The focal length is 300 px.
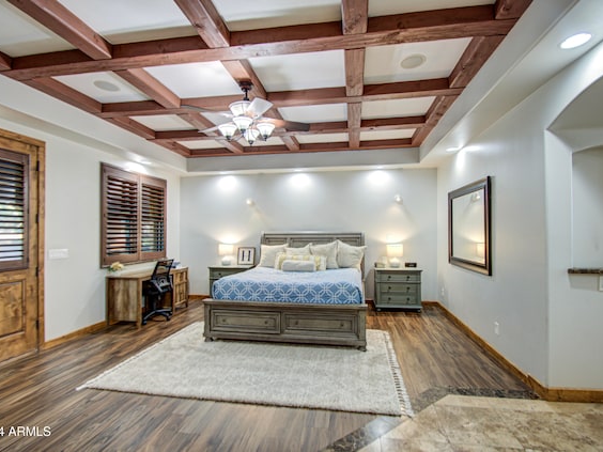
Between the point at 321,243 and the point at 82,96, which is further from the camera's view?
the point at 321,243

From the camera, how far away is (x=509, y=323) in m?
2.95

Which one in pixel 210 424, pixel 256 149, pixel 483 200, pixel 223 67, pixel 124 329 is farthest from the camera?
pixel 256 149

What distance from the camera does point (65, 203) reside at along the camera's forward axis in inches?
162

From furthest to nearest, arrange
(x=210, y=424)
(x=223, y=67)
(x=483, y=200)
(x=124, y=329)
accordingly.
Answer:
1. (x=124, y=329)
2. (x=483, y=200)
3. (x=223, y=67)
4. (x=210, y=424)

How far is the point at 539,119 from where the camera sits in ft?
8.12

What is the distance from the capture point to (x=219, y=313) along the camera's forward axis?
3873mm

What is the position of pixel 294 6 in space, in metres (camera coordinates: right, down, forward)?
(-0.04, -1.56, 2.13)

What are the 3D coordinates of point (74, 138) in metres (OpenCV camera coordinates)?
(-2.92, -1.13, 4.04)

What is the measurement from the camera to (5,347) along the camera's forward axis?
3.43 m

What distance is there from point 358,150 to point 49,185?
4.51 meters

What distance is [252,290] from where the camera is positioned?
384 centimetres

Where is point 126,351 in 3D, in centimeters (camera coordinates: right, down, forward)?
(-207, 149, 368)

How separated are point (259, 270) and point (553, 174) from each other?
3.90 metres

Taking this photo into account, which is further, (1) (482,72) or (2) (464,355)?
(2) (464,355)

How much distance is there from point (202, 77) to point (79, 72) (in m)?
1.06

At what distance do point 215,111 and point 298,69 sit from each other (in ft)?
2.97

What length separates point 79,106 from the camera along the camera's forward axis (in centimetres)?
369

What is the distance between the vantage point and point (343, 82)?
3157 millimetres

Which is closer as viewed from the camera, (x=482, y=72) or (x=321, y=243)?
(x=482, y=72)

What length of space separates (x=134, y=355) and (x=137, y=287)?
4.19ft

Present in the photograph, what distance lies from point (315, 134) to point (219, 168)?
231 centimetres

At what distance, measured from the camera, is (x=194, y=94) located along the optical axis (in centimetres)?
349
